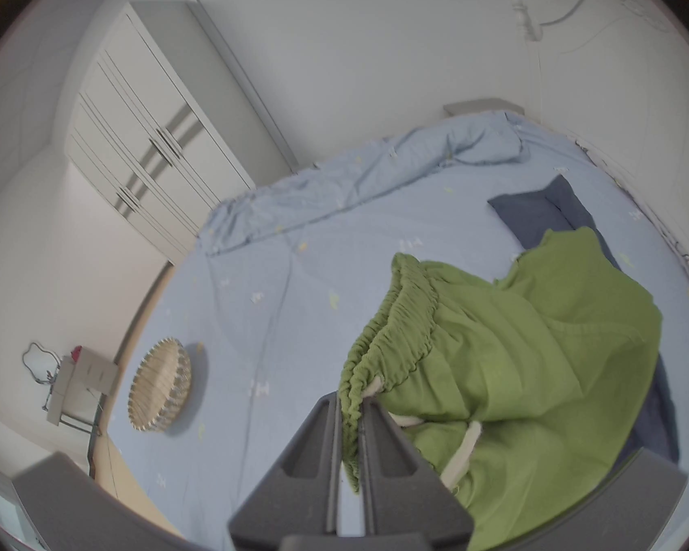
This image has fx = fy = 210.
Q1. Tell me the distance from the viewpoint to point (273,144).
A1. 1395 mm

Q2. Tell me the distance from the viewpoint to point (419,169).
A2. 579 mm

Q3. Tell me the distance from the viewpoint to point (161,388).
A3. 455 mm

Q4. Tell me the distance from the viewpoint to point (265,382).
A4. 363 mm

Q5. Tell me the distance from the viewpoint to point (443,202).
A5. 484 mm

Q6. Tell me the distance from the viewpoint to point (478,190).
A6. 465 mm

